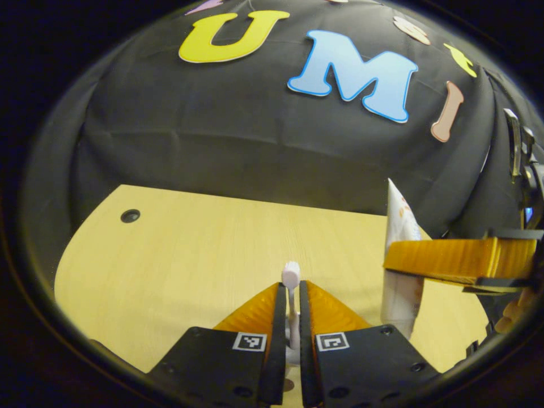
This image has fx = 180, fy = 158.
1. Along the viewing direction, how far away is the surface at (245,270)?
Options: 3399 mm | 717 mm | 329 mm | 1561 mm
329 mm
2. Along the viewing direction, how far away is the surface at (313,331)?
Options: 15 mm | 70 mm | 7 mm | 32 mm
70 mm
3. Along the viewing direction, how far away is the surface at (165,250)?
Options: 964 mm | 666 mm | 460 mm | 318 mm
318 mm
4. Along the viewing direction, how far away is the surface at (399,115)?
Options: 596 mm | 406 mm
406 mm
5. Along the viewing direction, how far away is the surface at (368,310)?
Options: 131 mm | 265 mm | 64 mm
265 mm
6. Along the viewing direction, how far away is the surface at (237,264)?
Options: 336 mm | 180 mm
336 mm
